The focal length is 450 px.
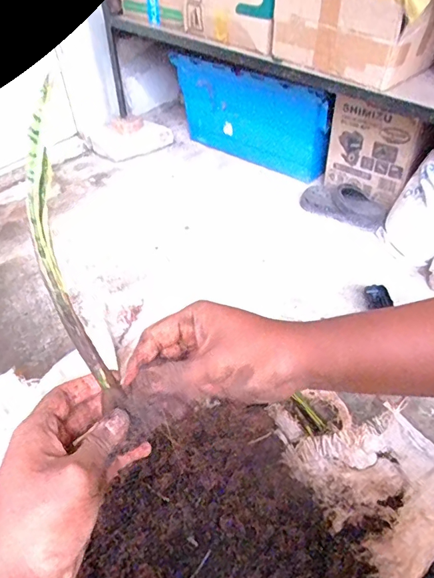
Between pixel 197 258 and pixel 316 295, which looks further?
pixel 197 258

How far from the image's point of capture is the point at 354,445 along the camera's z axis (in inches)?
29.86

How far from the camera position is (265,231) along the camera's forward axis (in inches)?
48.32

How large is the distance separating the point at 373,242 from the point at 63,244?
2.655 feet

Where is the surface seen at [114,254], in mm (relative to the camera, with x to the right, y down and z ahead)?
(-273, -93, 1183)

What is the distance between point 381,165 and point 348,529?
33.84 inches

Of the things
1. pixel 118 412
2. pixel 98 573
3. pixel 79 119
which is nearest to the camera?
pixel 118 412

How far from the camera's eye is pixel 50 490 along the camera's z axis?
0.26 meters

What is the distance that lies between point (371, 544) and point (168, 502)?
312mm

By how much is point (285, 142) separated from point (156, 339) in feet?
3.74

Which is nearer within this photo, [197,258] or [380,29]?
[380,29]

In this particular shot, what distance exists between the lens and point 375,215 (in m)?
1.16

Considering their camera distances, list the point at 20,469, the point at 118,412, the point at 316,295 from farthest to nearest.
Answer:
the point at 316,295 > the point at 118,412 > the point at 20,469

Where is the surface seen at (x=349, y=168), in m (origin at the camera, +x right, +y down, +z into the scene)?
(0.359, -0.327, 1.203)

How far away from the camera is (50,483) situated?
0.871 feet

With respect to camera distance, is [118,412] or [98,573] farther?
[98,573]

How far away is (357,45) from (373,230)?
43.7 cm

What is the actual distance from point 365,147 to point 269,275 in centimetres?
41.6

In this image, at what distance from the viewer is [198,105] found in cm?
146.7

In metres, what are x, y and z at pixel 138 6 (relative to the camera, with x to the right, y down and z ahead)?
(-0.228, -0.823, 1.297)

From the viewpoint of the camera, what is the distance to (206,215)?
1.29 meters

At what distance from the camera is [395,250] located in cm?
109.5

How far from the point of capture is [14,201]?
1.43 m
